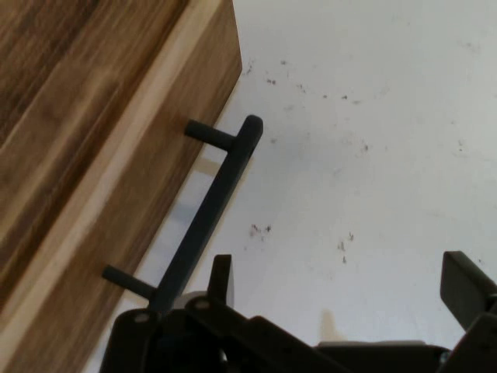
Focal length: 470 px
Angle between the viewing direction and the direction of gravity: 23°
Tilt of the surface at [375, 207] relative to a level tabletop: 0°
